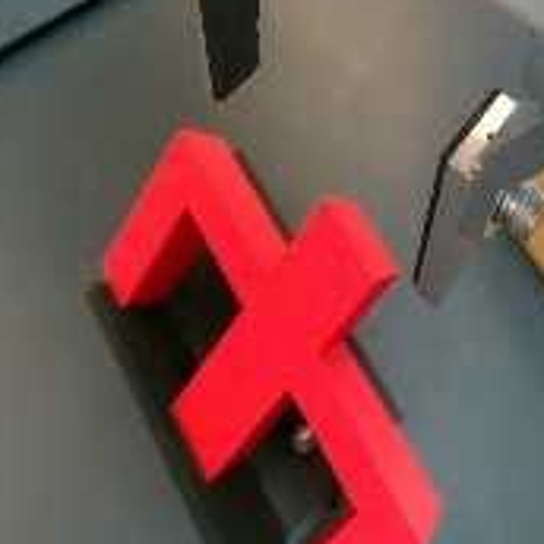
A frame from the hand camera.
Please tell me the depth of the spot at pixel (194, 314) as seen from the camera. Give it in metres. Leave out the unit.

0.259

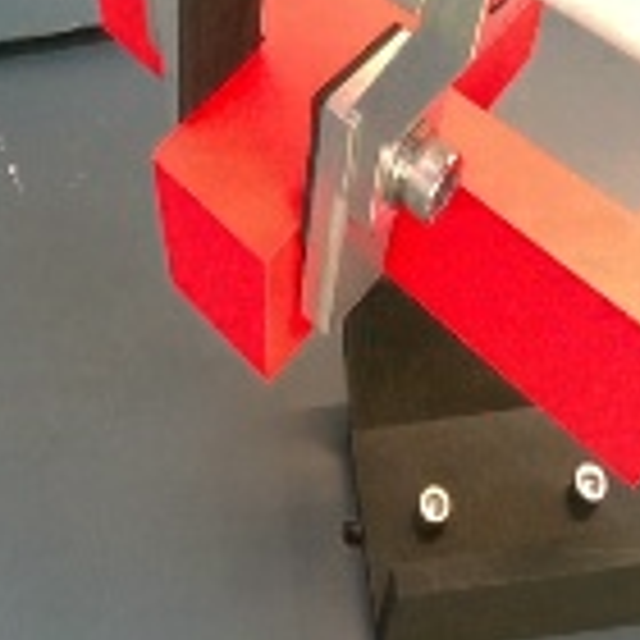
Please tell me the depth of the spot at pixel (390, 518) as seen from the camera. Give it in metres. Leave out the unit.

0.240

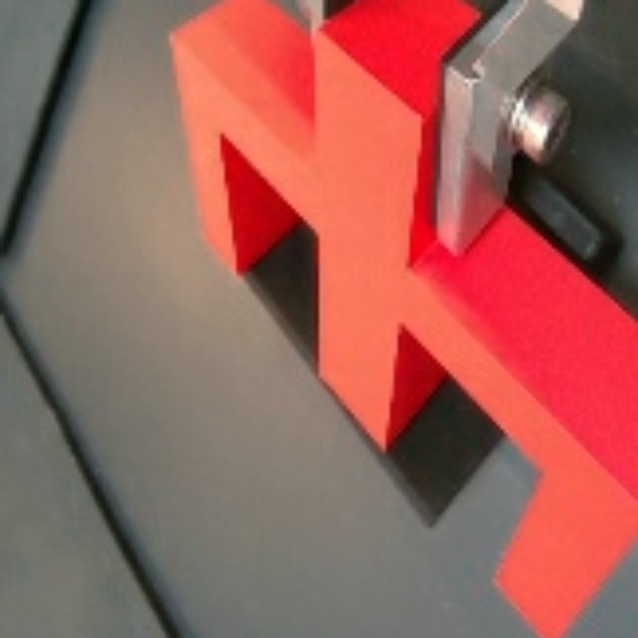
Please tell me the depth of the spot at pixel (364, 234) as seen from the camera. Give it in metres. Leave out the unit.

0.147

